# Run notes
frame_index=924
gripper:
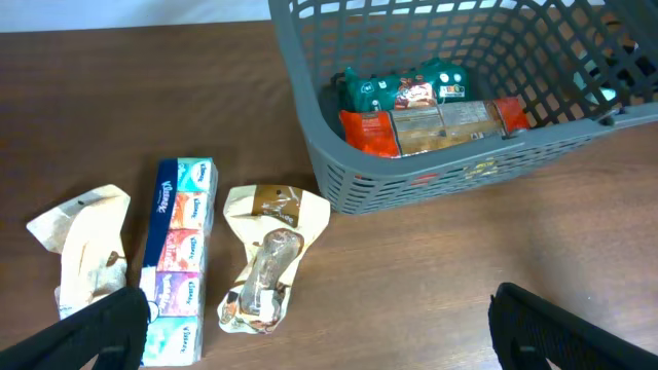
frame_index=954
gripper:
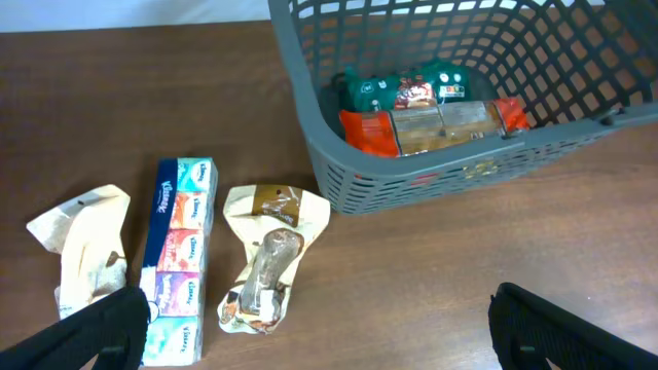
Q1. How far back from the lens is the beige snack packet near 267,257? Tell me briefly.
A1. I'd estimate 447 mm.

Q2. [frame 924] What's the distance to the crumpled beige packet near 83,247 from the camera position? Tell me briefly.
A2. About 418 mm from the camera.

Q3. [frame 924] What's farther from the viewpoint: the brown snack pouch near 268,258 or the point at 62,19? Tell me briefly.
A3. The point at 62,19 is the more distant one.

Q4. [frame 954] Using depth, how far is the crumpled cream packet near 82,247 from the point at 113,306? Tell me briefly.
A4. Just about 430 mm.

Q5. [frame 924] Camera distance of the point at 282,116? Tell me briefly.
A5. Somewhere near 583 mm.

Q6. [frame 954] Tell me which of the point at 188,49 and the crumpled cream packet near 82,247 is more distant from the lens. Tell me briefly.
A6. My answer is the point at 188,49.

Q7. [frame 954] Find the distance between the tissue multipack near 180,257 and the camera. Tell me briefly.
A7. Approximately 422 mm.

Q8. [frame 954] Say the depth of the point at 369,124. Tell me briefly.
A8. The depth is 443 mm.

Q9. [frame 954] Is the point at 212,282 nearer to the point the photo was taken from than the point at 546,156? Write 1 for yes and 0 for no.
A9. 0

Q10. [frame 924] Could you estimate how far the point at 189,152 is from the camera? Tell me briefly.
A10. 541 mm from the camera.

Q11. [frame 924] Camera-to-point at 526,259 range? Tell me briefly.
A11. About 526 mm.

